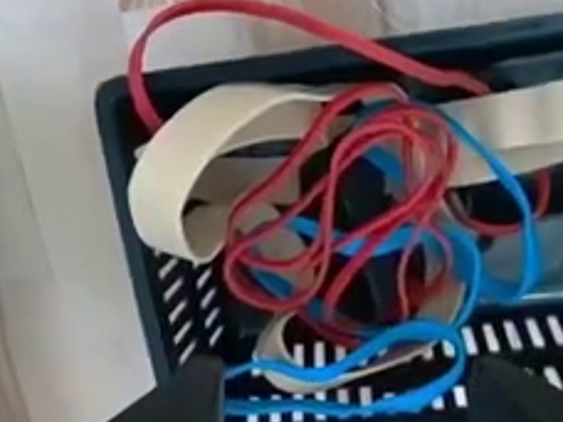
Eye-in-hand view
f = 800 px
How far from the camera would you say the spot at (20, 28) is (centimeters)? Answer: ~24.8 centimeters
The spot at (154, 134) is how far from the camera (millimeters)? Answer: ~190 millimeters
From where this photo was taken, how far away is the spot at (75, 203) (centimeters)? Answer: ~26.5 centimeters
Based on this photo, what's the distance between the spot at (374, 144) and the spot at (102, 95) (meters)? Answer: ~0.071 meters
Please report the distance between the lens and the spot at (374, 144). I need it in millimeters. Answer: ~212 millimeters
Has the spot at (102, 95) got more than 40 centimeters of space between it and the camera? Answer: no
